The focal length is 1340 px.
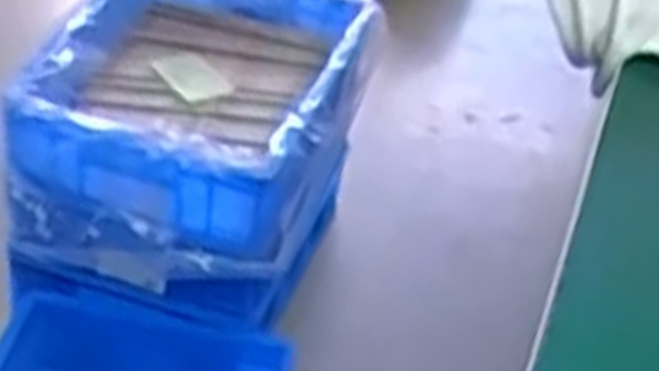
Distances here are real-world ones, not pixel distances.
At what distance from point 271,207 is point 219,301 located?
155mm

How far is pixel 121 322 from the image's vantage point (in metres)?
1.405

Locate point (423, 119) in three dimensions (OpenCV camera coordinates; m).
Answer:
(0.128, -0.091, 1.846)

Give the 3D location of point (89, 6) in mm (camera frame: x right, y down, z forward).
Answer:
(-251, -188, 1396)

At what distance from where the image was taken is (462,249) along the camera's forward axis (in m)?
1.657

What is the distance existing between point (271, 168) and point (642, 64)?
1.855ft

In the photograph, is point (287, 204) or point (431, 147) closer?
point (287, 204)

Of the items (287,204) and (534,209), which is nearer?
(287,204)

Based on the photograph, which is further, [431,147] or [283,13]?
[431,147]

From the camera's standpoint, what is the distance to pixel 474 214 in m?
1.705

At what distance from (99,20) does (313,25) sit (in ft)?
0.768

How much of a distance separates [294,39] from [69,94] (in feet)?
0.863

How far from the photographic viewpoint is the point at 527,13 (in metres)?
1.912

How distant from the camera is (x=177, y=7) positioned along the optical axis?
4.888 ft

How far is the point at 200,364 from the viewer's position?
4.630ft

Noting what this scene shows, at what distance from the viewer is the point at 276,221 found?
50.78 inches

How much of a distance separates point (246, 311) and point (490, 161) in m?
0.521

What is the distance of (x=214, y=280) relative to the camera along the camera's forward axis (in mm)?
1326

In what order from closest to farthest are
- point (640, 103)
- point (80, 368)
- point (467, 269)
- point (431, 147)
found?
point (640, 103) < point (80, 368) < point (467, 269) < point (431, 147)

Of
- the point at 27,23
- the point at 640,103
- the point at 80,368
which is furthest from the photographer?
the point at 27,23

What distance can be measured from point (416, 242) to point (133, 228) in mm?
501

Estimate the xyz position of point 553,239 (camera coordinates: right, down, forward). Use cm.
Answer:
(25.6, 6.2, 153.9)

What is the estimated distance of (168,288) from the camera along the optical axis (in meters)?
1.375
